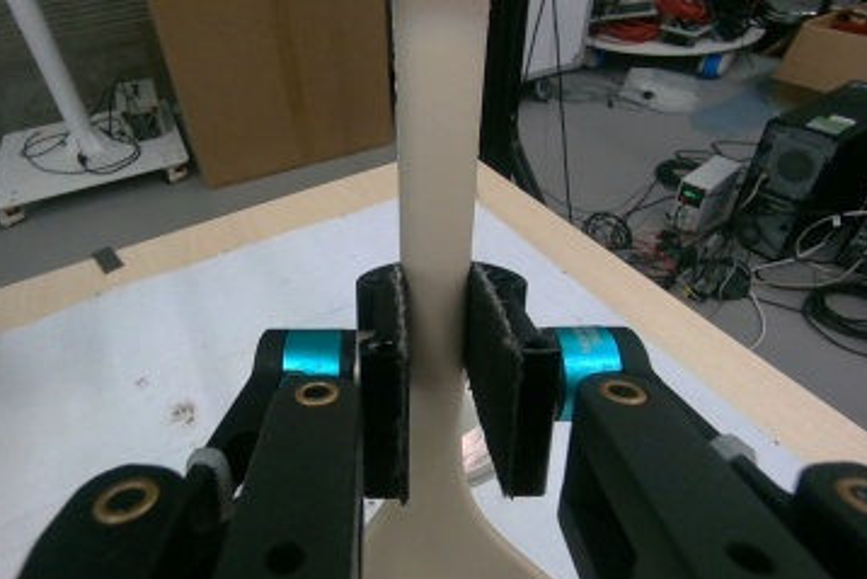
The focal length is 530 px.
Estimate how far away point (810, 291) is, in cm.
134.4
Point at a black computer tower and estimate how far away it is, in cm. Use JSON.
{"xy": [827, 144], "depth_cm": 121.2}
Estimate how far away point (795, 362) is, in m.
1.200
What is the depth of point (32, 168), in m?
1.982
